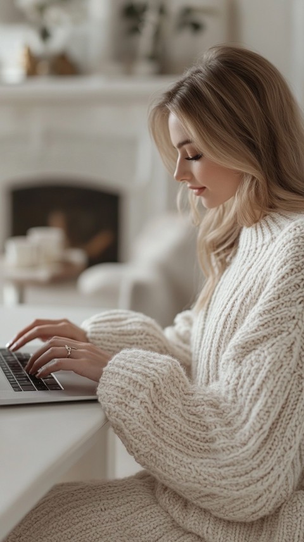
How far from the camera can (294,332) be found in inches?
33.1

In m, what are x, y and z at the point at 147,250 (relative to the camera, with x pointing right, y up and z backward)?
(-0.02, 0.09, -2.99)

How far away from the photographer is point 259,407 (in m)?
0.83

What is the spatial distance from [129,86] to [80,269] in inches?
49.5

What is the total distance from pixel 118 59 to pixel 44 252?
4.55 ft

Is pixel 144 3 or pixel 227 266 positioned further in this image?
pixel 144 3

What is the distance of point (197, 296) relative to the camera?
1.31 meters

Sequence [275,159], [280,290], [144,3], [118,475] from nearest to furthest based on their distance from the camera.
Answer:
[280,290] → [275,159] → [118,475] → [144,3]

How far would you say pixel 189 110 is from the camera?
1.01 m

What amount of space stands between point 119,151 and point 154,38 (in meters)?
0.71

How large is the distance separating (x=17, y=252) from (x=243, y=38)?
1748 millimetres

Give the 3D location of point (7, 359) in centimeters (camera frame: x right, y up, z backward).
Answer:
(-23, -14, -106)

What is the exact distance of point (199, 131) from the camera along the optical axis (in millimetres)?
1001

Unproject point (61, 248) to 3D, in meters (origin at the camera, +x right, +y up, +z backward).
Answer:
(-0.42, 0.10, -3.19)

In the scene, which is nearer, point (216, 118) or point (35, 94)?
point (216, 118)

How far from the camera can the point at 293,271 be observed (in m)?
0.87

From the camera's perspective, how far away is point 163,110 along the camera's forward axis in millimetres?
1160

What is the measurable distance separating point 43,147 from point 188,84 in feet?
10.5

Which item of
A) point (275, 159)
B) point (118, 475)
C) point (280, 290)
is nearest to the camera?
point (280, 290)

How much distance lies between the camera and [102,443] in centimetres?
152

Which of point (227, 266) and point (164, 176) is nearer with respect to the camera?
point (227, 266)

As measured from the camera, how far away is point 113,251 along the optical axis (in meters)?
4.17

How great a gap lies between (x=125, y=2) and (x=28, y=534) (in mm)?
3362
